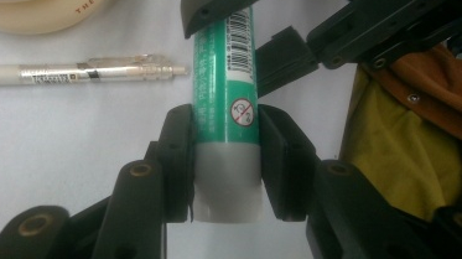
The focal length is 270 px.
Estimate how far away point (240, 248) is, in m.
0.166
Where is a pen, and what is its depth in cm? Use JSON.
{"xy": [145, 67], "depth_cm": 16.4}
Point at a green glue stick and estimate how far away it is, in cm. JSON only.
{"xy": [227, 179], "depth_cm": 7.8}
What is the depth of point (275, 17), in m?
0.196
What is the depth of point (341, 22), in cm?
11.7
